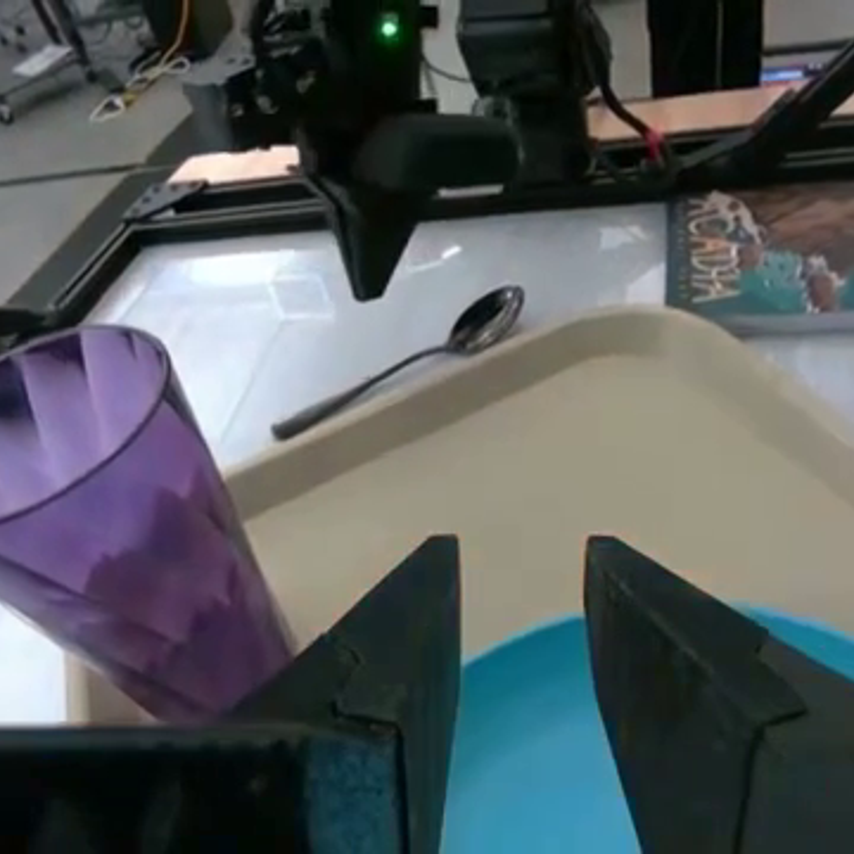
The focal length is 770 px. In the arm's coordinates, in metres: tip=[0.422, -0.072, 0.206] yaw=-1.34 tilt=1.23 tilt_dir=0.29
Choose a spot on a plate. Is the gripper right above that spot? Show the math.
Plate: pixel (532, 793)
Going straight down, the gripper lands: below the image
Gap right in the image ≈ -0.012 m
Gap up in the image ≈ 0.055 m
Image right, in the arm's axes = (cos(yaw), sin(yaw)) = (cos(-1.34), sin(-1.34)) = (0.229, -0.973)
Image up, in the arm's axes = (-sin(yaw), cos(yaw)) = (0.973, 0.229)
Move = gap right * image right + gap up * image up = -0.012 * (0.229, -0.973) + 0.055 * (0.973, 0.229) = (0.051, 0.024) m
New position = tip + move = (0.422, -0.072) + (0.051, 0.024) = (0.473, -0.048) m
Distance to move = sqrt(0.051^2 + 0.024^2) = 0.056 m
Lined up (within 0.02 m)? 0.056 >= 0.02, so no
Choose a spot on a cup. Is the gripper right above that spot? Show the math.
Cup: pixel (15, 482)
Going straight down, the gripper lands: below the image
Gap right in the image ≈ -0.185 m
Gap up in the image ≈ 0.131 m
Image right, in the arm's axes = (cos(yaw), sin(yaw)) = (cos(-1.34), sin(-1.34)) = (0.229, -0.973)
Image up, in the arm's axes = (-sin(yaw), cos(yaw)) = (0.973, 0.229)
Move = gap right * image right + gap up * image up = -0.185 * (0.229, -0.973) + 0.131 * (0.973, 0.229) = (0.085, 0.210) m
New position = tip + move = (0.422, -0.072) + (0.085, 0.210) = (0.507, 0.138) m
Distance to move = sqrt(0.085^2 + 0.210^2) = 0.227 m
Lined up (within 0.02 m)? 0.227 >= 0.02, so no
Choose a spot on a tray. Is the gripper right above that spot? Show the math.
Tray: pixel (622, 428)
Going straight down, the gripper lands: below the image
Gap right in the image ≈ 0.049 m
Gap up in the image ≈ 0.239 m
Image right, in the arm's axes = (cos(yaw), sin(yaw)) = (cos(-1.34), sin(-1.34)) = (0.229, -0.973)
Image up, in the arm's axes = (-sin(yaw), cos(yaw)) = (0.973, 0.229)
Move = gap right * image right + gap up * image up = 0.049 * (0.229, -0.973) + 0.239 * (0.973, 0.229) = (0.244, 0.007) m
New position = tip + move = (0.422, -0.072) + (0.244, 0.007) = (0.666, -0.065) m
Distance to move = sqrt(0.244^2 + 0.007^2) = 0.244 m
Lined up (within 0.02 m)? 0.244 >= 0.02, so no
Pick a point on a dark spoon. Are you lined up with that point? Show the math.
Dark spoon: pixel (485, 323)
Going straight down, the gripper lands: below the image
Gap right in the image ≈ -0.019 m
Gap up in the image ≈ 0.350 m
Image right, in the arm's axes = (cos(yaw), sin(yaw)) = (cos(-1.34), sin(-1.34)) = (0.229, -0.973)
Image up, in the arm's axes = (-sin(yaw), cos(yaw)) = (0.973, 0.229)
Move = gap right * image right + gap up * image up = -0.019 * (0.229, -0.973) + 0.350 * (0.973, 0.229) = (0.336, 0.099) m
New position = tip + move = (0.422, -0.072) + (0.336, 0.099) = (0.758, 0.027) m
Distance to move = sqrt(0.336^2 + 0.099^2) = 0.350 m
Lined up (within 0.02 m)? 0.350 >= 0.02, so no
